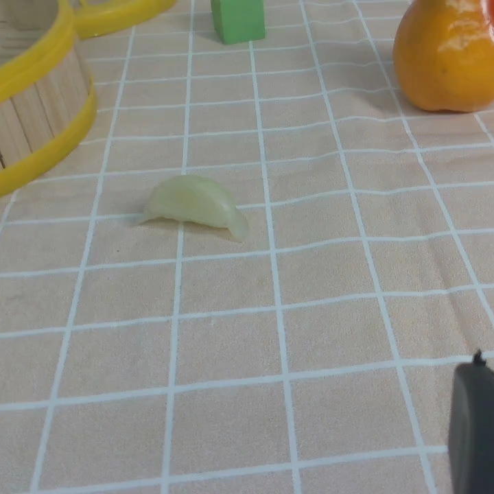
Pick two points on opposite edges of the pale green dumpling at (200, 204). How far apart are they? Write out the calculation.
Actual size ≈ 4.8 cm
Edge pixels: (150, 195), (240, 212)
Apparent size = √((240 − 150)² + (212 − 195)²) = 92 px
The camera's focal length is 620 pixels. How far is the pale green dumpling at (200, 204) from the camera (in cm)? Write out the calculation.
Depth = focal length × actual size / apparent size = 620 × 4.8 / 92 = 32.3 cm
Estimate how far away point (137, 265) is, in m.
0.318
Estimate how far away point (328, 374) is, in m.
0.265
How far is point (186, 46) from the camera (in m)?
0.496
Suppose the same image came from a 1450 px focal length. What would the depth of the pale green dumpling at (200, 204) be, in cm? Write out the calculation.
Depth = focal length × actual size / apparent size = 1450 × 4.8 / 92 = 75.7 cm
